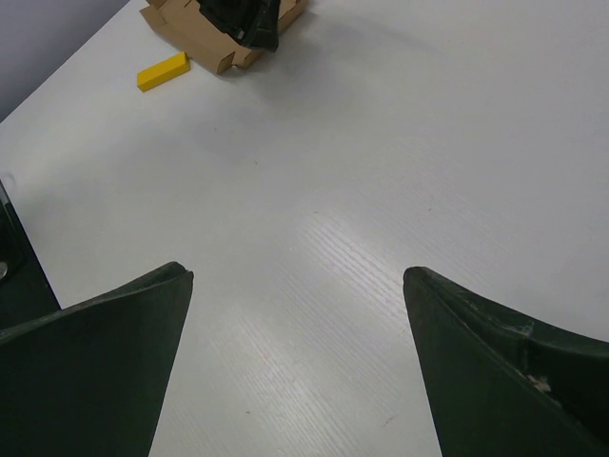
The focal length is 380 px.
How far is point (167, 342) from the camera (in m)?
0.125
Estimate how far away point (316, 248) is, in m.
0.386
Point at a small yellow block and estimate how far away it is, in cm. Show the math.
Location: (164, 71)
Opposite edges: (137, 84), (188, 59)
Size in the image = sqrt((188 - 137)^2 + (84 - 59)^2) = 57 px
Actual size ≈ 9.0 cm
Depth = focal length * actual size / size in the image = 380 * 9.0 / 57 = 60.0 cm
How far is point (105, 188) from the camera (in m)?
0.525
